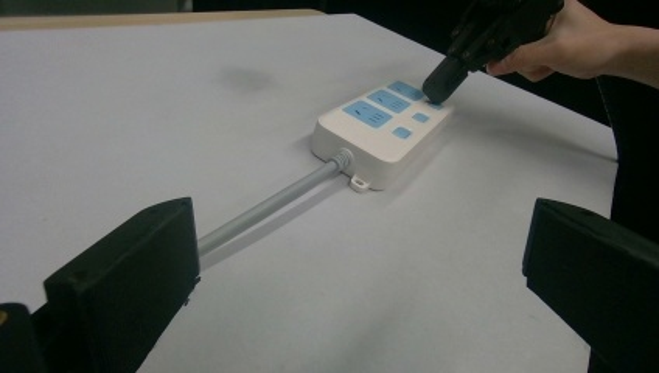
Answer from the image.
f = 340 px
- the spot at pixel (527, 44) depth estimate: 30.9cm
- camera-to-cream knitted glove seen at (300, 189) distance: Not in this picture
- distance from camera to the strip seen at (381, 128): 27.0cm
